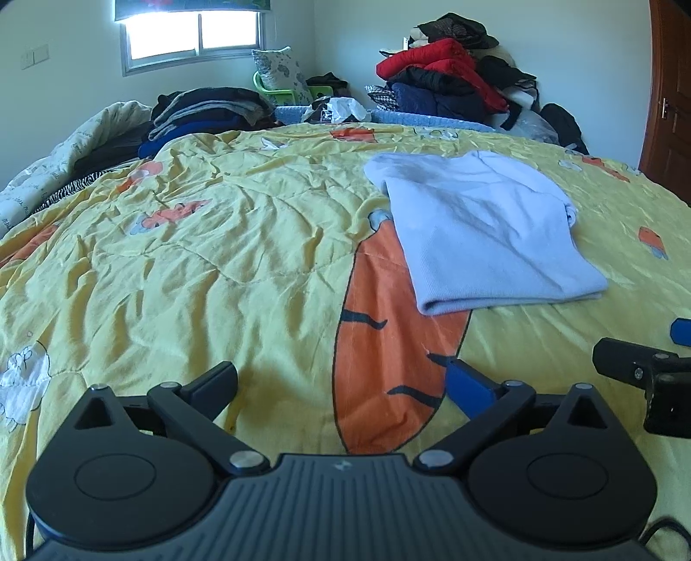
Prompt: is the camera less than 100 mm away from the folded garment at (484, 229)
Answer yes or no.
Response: No

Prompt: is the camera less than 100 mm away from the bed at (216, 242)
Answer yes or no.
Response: No

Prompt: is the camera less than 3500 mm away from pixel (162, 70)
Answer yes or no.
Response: Yes

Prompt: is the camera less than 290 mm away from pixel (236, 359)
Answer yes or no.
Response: Yes

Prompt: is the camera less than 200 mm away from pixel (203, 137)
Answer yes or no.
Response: No

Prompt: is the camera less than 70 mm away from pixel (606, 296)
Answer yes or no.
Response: No

